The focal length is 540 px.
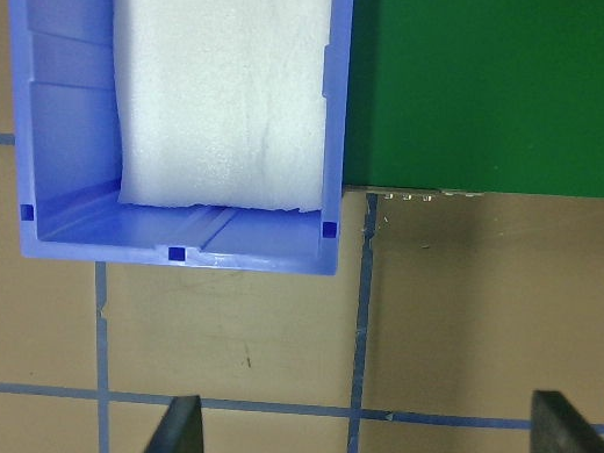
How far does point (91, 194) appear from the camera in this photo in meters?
0.409

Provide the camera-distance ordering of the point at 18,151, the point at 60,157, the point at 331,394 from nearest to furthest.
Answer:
the point at 18,151 < the point at 60,157 < the point at 331,394

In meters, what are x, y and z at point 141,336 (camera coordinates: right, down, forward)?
(-0.149, 0.102, 0.507)

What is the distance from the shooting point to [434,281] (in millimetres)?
478

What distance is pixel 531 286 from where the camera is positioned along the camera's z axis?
47.3 cm

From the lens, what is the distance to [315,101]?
1.372 feet

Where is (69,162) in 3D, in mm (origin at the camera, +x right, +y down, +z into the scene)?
(-160, -44, 375)

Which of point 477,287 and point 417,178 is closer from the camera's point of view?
point 417,178

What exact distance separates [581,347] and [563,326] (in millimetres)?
27

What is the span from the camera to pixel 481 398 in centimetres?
49.9

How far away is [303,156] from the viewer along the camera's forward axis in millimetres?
428

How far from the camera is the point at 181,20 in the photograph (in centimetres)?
41.2

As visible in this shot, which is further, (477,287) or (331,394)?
(331,394)

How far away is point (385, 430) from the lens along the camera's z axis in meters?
0.512

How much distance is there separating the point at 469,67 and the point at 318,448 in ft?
1.218

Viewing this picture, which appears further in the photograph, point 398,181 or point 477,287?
point 477,287

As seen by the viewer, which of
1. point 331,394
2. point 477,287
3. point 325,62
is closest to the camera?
point 325,62

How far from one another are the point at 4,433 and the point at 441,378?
427mm

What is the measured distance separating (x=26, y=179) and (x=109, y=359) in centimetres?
23.4

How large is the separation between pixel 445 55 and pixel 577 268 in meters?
0.234

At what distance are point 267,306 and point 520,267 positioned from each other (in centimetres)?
22.8

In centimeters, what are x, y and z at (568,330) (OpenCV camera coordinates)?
(24.0, 9.4, 48.0)

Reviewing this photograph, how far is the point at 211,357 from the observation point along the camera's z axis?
50.7cm
